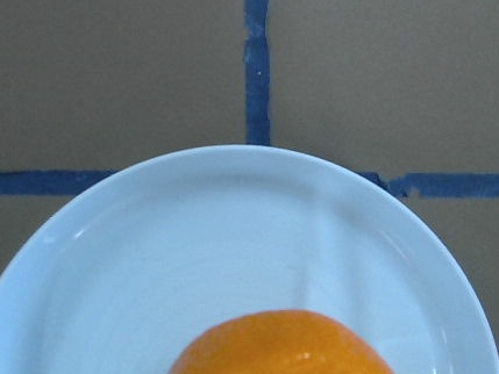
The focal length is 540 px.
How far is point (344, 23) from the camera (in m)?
0.22
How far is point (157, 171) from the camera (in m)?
0.20
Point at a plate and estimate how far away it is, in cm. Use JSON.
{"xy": [151, 249], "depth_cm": 20.3}
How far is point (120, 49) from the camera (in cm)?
21.4
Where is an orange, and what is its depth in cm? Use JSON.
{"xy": [284, 359], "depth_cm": 15.1}
